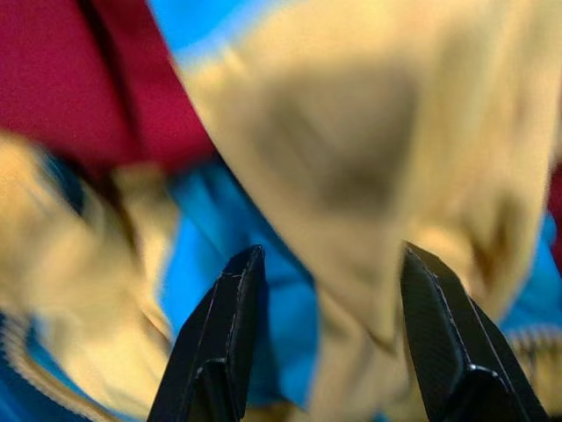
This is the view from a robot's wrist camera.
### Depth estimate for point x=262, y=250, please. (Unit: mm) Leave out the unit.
107

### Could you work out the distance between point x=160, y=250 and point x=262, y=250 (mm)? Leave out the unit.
32

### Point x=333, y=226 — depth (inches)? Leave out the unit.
3.6

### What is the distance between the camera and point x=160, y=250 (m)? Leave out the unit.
0.110

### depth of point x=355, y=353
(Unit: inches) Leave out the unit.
4.1

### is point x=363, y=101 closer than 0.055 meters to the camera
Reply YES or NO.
NO

